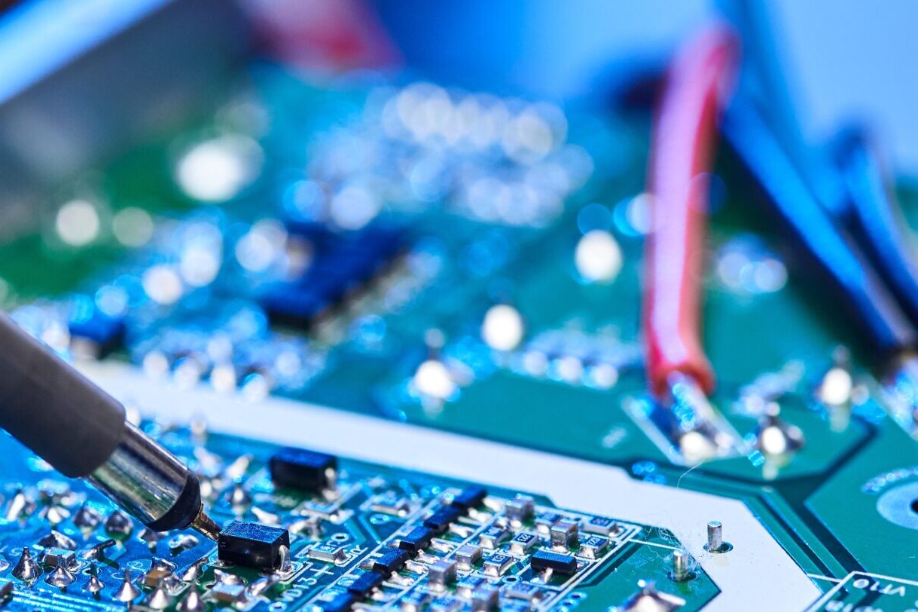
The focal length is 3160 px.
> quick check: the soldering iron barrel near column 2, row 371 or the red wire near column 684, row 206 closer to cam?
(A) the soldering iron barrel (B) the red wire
A
